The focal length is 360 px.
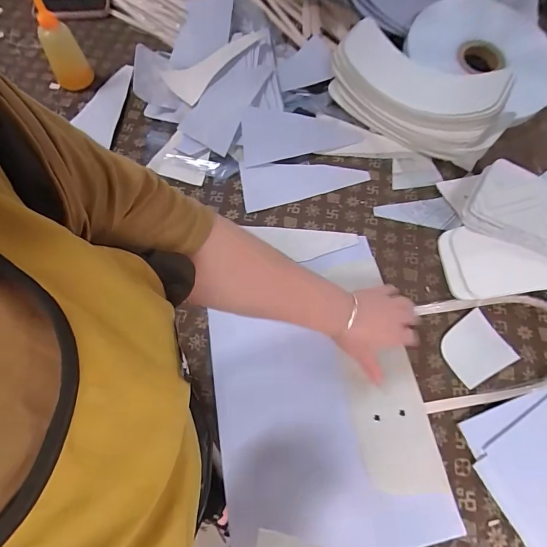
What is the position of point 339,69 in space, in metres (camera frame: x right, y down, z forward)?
(0.126, -0.386, 0.685)

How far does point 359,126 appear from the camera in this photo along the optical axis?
701 millimetres

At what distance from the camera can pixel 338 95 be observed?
69.8 centimetres

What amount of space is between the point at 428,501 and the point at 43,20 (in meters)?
0.941

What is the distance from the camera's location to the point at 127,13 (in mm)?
795

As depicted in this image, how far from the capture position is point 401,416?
18.49 inches

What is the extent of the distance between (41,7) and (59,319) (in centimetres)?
70.7

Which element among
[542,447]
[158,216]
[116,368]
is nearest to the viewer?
[116,368]

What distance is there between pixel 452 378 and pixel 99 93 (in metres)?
0.792

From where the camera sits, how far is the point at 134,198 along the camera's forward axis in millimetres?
251

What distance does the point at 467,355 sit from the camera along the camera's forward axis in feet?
1.663

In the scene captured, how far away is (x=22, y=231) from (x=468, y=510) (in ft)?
1.747

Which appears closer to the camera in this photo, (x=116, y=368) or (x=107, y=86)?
(x=116, y=368)

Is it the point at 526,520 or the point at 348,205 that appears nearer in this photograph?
the point at 526,520

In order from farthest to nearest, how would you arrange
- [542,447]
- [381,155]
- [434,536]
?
[381,155] → [542,447] → [434,536]

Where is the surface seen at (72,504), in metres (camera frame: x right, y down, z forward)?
(-0.090, 0.104, 0.162)

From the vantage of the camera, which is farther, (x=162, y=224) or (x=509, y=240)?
(x=509, y=240)

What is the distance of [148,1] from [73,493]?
3.186 ft

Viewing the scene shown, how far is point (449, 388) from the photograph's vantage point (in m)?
0.493

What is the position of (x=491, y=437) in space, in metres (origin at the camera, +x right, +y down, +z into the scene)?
(0.277, 0.209, 0.459)

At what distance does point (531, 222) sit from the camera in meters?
0.521

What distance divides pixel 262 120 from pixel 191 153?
0.144m

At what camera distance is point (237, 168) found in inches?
25.54
